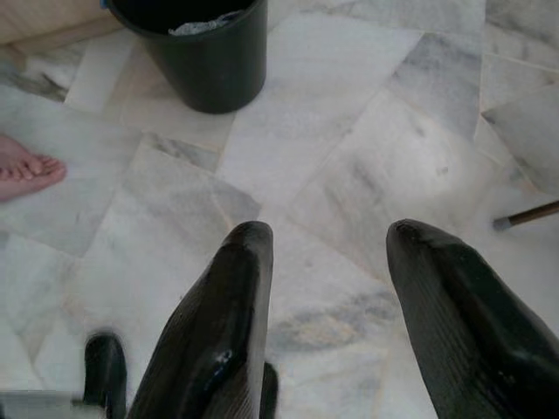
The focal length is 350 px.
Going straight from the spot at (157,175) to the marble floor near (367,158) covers 46cm.
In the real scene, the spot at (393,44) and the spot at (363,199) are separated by 40cm, point to point.
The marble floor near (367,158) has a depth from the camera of 78cm.
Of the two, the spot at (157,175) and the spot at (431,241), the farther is the spot at (157,175).
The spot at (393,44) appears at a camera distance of 84cm.
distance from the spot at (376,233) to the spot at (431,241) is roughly 68cm
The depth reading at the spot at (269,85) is 83cm.
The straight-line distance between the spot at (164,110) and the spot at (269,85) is 25cm.
